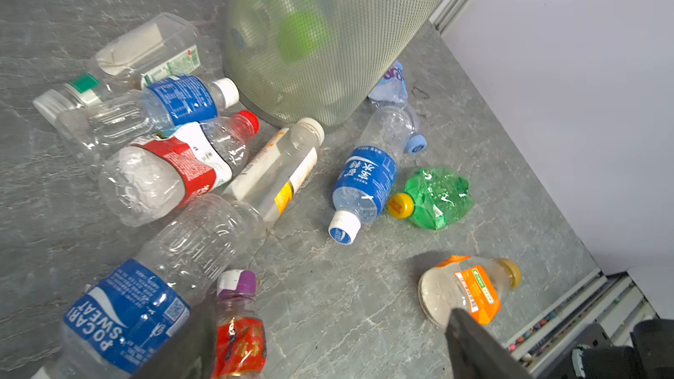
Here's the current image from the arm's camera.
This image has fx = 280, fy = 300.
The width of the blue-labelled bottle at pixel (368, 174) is 0.062 m.
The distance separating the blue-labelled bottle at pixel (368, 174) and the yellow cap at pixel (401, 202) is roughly 0.060 m.
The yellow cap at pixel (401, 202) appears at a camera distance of 0.350 m.
